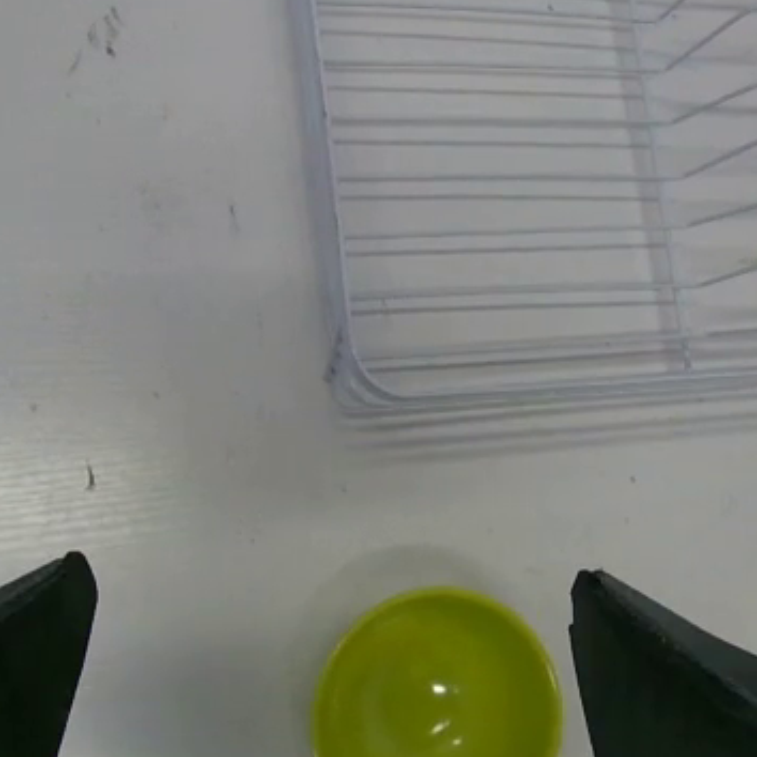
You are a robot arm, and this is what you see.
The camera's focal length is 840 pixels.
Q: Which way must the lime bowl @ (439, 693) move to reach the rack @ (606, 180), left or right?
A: right
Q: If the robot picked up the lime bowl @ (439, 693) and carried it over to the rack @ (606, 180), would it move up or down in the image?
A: up
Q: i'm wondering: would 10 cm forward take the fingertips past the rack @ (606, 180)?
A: no
